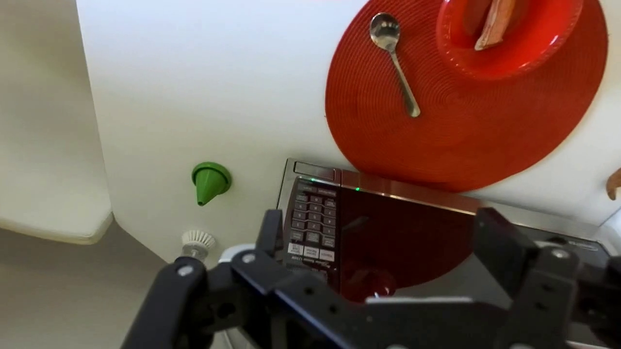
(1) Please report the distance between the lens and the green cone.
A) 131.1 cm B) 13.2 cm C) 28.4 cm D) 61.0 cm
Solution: D
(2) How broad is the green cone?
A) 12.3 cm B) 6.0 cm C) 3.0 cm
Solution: B
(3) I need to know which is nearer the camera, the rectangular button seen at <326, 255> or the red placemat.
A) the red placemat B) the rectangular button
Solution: B
